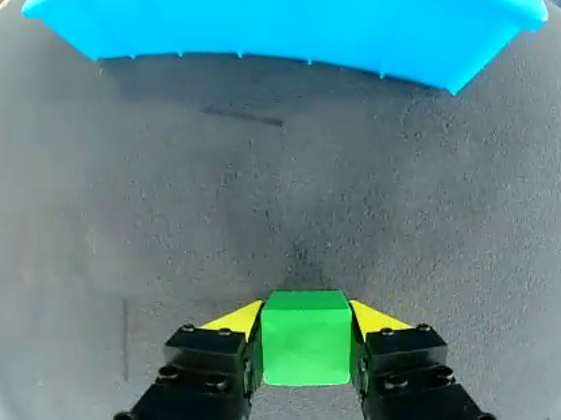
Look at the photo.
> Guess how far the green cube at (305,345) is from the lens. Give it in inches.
3.3 inches
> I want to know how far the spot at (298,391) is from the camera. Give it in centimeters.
10.6 centimeters
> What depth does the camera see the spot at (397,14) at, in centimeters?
7.3 centimeters
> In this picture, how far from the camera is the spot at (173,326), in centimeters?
11.5 centimeters
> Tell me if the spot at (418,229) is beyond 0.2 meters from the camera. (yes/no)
No
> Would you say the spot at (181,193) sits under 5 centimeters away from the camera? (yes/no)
No
